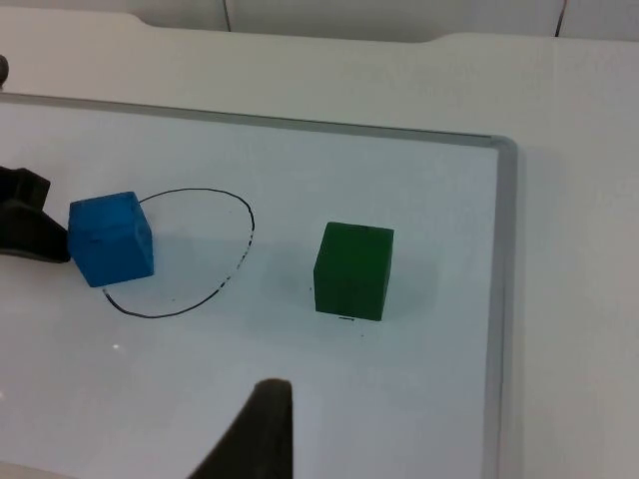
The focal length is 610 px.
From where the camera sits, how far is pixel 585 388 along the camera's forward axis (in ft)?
1.315

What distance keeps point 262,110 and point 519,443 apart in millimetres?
405

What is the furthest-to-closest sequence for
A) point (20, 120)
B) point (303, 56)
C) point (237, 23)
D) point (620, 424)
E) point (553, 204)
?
point (237, 23)
point (303, 56)
point (20, 120)
point (553, 204)
point (620, 424)

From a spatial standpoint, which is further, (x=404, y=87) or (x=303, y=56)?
(x=303, y=56)

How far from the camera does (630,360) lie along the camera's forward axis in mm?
413

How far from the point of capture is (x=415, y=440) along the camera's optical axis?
0.382 metres

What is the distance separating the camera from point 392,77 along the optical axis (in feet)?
2.135

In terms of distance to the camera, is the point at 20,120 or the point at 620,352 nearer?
the point at 620,352

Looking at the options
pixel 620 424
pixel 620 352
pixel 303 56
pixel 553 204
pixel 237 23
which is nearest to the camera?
pixel 620 424

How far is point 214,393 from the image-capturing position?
1.350ft

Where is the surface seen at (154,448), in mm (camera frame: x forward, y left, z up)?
(389, 104, -122)

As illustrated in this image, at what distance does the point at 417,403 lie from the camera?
1.306 feet

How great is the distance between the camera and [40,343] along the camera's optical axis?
44.6 centimetres

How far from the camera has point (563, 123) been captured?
583mm

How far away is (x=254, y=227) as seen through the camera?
512mm

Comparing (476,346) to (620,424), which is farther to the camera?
(476,346)

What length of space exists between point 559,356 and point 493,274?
0.257 feet

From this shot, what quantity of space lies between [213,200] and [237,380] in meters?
0.184

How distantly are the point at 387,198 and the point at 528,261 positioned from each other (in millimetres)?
128

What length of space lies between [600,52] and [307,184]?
1.204ft

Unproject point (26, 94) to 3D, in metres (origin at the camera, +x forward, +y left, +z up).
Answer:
(0.661, 0.314, 0.175)

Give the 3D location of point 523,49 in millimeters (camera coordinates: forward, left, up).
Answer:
(671, -224, 227)

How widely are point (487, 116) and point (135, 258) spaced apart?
1.180 ft
